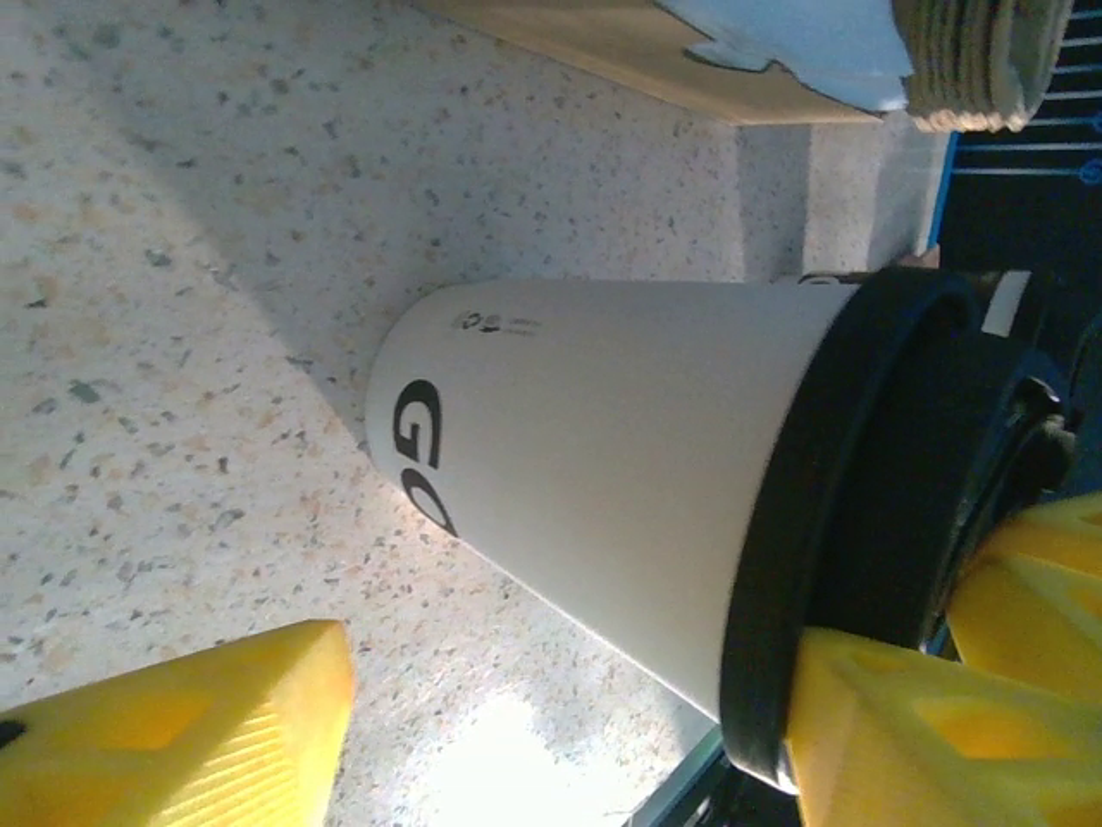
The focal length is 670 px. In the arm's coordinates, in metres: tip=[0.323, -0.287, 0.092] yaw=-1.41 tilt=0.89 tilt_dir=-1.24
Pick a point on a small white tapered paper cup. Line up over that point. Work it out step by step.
Small white tapered paper cup: pixel (603, 466)
Spot straight below the gripper: (261, 489)
Error right in the picture ≈ 0.017 m
Error up in the picture ≈ 0.023 m
Picture right, in the arm's axes = (cos(yaw), sin(yaw)) = (cos(-1.41), sin(-1.41)) = (0.160, -0.987)
Picture up, in the arm's axes = (-sin(yaw), cos(yaw)) = (0.987, 0.160)
Move = error right * picture right + error up * picture up = 0.017 * (0.160, -0.987) + 0.023 * (0.987, 0.160) = (0.025, -0.013) m
New position = tip + move = (0.323, -0.287) + (0.025, -0.013) = (0.348, -0.300) m
Distance to move = sqrt(0.025^2 + (-0.013)^2) = 0.028 m
Lined up already (within 0.02 m)? 0.028 >= 0.02, so no
